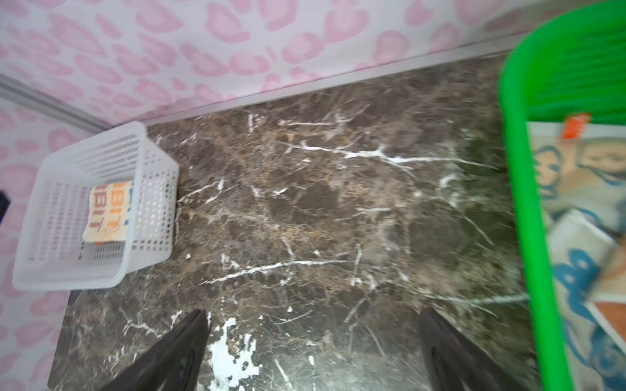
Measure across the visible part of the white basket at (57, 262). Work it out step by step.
Actual span ≈ 27.0 cm
Edge pixels: (90, 288), (103, 132)
Span in pixels = √((103 - 90)² + (288 - 132)²) = 157 px
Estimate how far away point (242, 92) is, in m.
0.473
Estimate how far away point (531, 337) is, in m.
0.234
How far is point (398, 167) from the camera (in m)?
0.318
